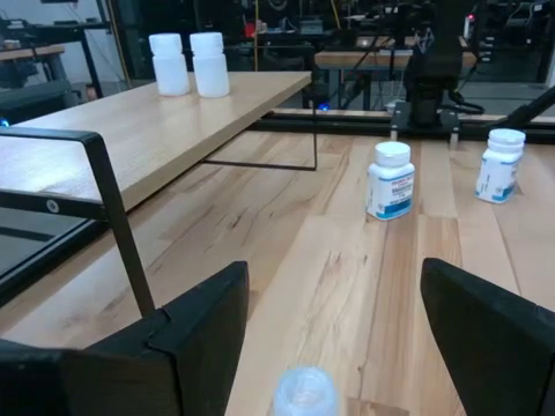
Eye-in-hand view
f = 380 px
Q1. Where along the depth axis is the pale-blue bottle cap at x=305, y=392, counting from the camera?
A1. Approx. 18.5 cm.

Q2. What distance is there between the pale-blue bottle cap at x=305, y=392 and the spot at x=393, y=175?
A2. Approx. 28.8 cm.

Q3. How far away from the viewer does the spot at x=331, y=239 sit?
A3. Approx. 41.2 cm.

